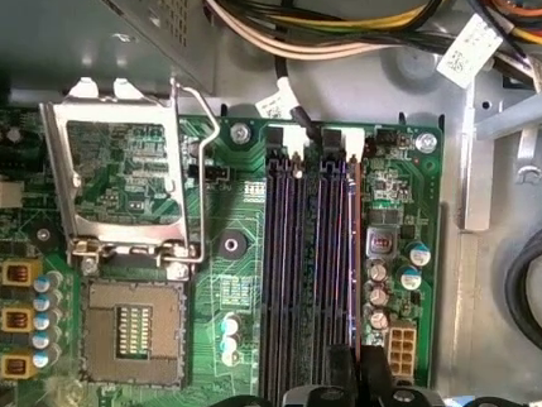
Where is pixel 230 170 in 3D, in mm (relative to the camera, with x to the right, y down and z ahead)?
(-15, -13, 198)

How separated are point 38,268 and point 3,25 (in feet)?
0.342

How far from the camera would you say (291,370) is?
0.192 meters

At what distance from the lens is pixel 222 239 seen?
199mm

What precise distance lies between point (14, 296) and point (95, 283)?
0.033m

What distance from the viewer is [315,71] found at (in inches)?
8.03

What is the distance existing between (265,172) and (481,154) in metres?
0.086

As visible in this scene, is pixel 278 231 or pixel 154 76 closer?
pixel 154 76

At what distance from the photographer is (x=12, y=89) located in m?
0.213

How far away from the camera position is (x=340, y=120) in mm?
204

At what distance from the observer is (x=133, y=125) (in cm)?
20.2

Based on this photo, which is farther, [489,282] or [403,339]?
[489,282]

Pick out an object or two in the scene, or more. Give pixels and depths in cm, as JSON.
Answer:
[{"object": "open processor socket", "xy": [132, 333], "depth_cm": 20.3}, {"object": "ram", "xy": [355, 258], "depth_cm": 17.8}]

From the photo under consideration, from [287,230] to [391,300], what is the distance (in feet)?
0.157

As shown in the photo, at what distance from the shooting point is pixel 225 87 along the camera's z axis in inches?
8.20

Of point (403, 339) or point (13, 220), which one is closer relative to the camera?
point (403, 339)

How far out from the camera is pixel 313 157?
0.187 m

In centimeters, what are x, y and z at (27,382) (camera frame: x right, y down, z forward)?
(-9.9, 7.3, 20.9)
